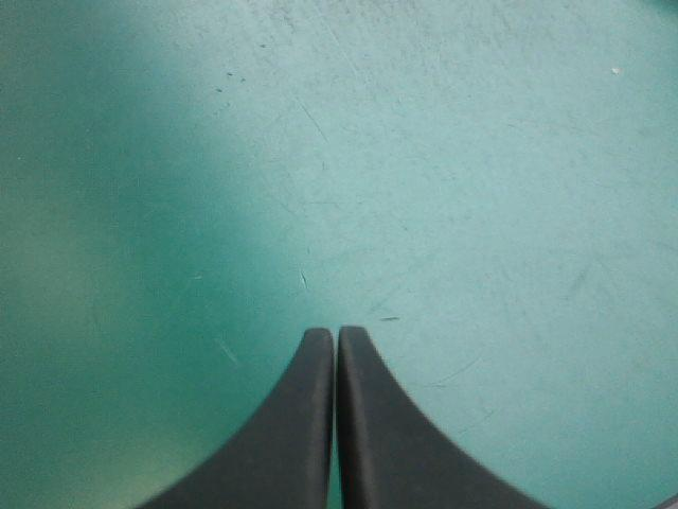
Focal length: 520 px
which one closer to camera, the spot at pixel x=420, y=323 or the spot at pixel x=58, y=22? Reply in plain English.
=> the spot at pixel x=420, y=323
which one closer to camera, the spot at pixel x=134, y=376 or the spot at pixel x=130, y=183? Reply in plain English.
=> the spot at pixel x=134, y=376
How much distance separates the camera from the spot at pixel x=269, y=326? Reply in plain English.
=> About 274 millimetres.
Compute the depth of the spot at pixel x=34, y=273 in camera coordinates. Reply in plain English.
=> Estimated at 298 millimetres.
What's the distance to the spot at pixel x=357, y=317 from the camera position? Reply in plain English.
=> Roughly 272 millimetres.
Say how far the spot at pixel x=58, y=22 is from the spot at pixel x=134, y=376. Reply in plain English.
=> Approximately 255 millimetres.
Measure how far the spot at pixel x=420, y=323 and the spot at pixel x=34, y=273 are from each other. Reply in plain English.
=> approx 216 millimetres
